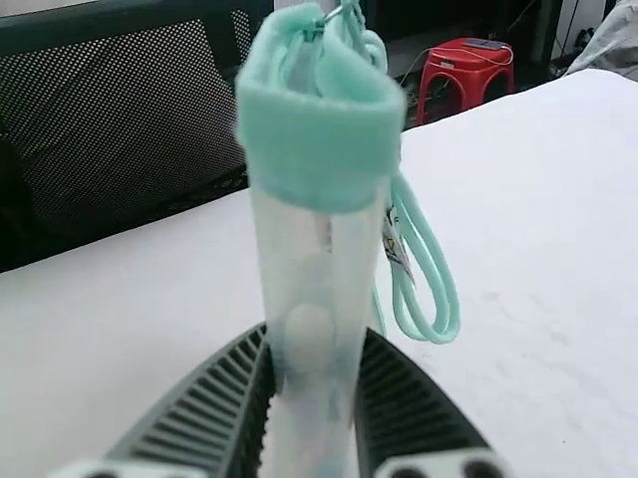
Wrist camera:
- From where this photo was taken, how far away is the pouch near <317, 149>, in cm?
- Approximately 8.0 centimetres.
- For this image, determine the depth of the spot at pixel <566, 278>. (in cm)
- Approximately 32.6 centimetres.
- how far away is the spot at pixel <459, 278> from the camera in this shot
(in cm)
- Approximately 33.8 centimetres.
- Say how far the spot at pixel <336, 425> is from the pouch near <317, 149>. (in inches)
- Approximately 3.1 inches.
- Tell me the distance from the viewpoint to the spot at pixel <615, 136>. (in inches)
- Approximately 18.6 inches.
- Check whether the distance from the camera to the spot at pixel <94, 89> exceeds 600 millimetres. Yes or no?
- No.
